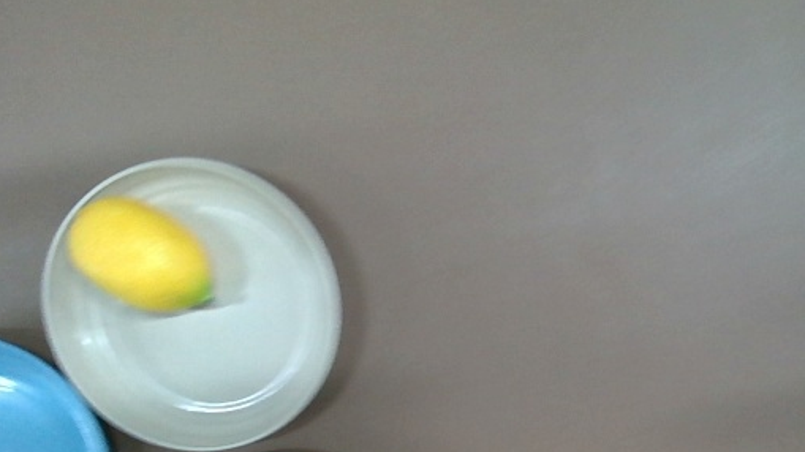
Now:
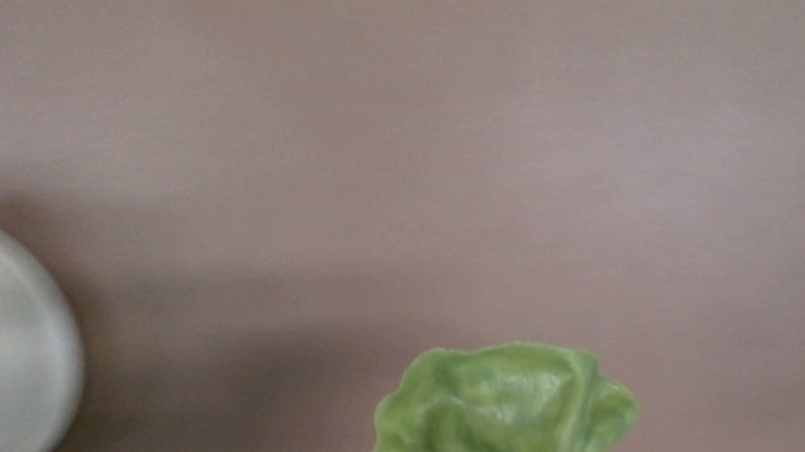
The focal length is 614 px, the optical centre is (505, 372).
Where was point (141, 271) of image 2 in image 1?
[398, 209]
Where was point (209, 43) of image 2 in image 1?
out of view
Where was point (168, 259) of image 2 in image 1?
[423, 194]
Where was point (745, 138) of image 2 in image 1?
out of view
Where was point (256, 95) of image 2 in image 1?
[498, 23]
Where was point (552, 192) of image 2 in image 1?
[786, 75]
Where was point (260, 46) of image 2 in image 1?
out of view
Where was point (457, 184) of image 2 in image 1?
[693, 81]
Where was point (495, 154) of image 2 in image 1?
[728, 46]
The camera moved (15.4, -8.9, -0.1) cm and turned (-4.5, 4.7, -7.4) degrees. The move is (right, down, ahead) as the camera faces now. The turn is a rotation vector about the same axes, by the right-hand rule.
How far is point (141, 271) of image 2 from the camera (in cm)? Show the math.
In image 1: (398, 209)
Lens distortion: small
Corrected for the turn = (398, 209) rotated by (4.5, -4.7, 7.4) degrees = (368, 137)
Shift in x = 368 - 141 = 227 px
Pixels from centre = 368 - 505 = -137 px
Depth = (focal length * move right - pixels from centre * move ahead) / shift = (614 * 15.4 - (-137) * (-0.1)) / 227 = (9455.6 - 13.7) / 227 = 9441.9 / 227 = 41.6 cm
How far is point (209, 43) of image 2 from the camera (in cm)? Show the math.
In image 1: out of view, so can't triangulate
Estimated depth: about 37.9 cm
